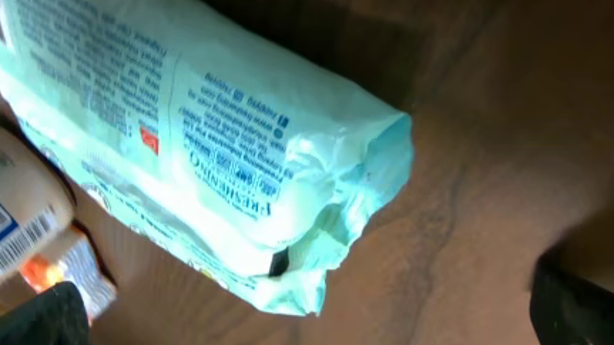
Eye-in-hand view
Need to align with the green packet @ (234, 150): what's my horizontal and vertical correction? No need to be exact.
Left by 1 cm and up by 4 cm.
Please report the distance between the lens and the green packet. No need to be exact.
8 cm.
